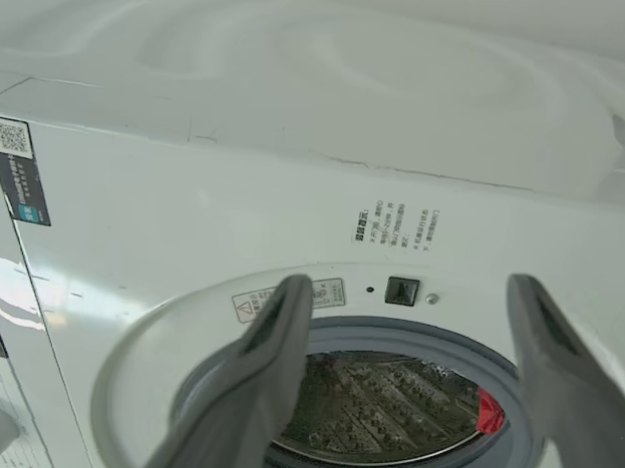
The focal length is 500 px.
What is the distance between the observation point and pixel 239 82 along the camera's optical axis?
36.8cm

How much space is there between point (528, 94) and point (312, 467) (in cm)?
49.0

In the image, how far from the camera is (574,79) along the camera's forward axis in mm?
545

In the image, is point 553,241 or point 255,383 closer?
point 255,383

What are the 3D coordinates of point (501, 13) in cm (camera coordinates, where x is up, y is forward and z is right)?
(35.0, 75.7, 29.5)

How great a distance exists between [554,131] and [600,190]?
9.9 centimetres

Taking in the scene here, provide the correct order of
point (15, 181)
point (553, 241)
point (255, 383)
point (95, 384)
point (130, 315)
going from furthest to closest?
1. point (95, 384)
2. point (130, 315)
3. point (15, 181)
4. point (553, 241)
5. point (255, 383)

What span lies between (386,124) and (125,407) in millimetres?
322

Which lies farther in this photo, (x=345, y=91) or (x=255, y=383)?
(x=345, y=91)

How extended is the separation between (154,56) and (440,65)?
26.9 cm

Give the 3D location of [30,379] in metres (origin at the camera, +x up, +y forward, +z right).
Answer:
(-0.114, 0.418, -0.217)

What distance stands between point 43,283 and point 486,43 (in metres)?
0.586

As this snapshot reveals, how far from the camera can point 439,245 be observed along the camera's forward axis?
295 mm

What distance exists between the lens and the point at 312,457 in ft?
2.014

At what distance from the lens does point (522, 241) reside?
0.286 metres

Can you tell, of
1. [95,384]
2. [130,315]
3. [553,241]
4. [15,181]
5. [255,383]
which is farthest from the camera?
[95,384]

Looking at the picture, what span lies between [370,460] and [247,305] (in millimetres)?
377

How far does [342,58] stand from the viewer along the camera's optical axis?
18.27 inches

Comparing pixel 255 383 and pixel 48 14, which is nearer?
pixel 255 383

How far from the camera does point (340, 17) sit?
2.099 feet

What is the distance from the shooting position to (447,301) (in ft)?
1.124

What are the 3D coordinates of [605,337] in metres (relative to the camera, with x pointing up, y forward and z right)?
(-0.073, 0.318, 0.206)

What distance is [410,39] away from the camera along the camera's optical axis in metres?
0.586
